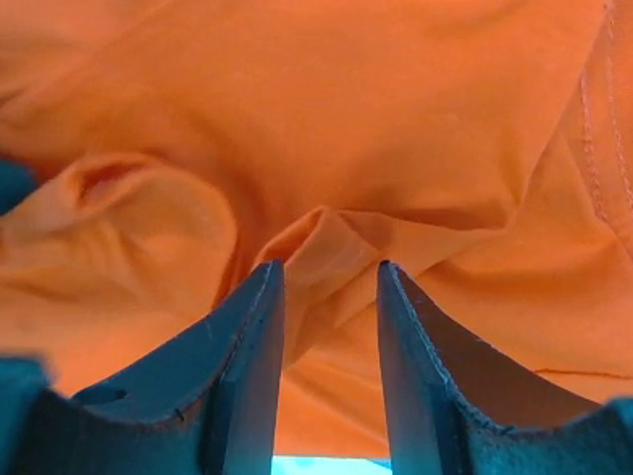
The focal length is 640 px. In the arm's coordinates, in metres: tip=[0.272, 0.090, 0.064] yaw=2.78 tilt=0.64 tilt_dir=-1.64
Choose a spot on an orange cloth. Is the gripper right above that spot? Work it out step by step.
Orange cloth: at (330, 39)
Where the gripper would land: (349, 243)
Error right in the image ≈ -0.008 m
Error up in the image ≈ 0.054 m
Image right, in the arm's axes = (cos(yaw), sin(yaw)) = (cos(2.78), sin(2.78)) = (-0.935, 0.354)
Image up, in the arm's axes = (-sin(yaw), cos(yaw)) = (-0.354, -0.935)
Move = error right × image right + error up × image up = -0.008 × (-0.935, 0.354) + 0.054 × (-0.354, -0.935) = (-0.012, -0.053) m
New position = tip + move = (0.272, 0.090) + (-0.012, -0.053) = (0.260, 0.037) m
Distance to move = √((-0.012)² + (-0.053)²) = 0.054 m
Lined up (within 0.02 m)? 0.054 ≥ 0.02, so no
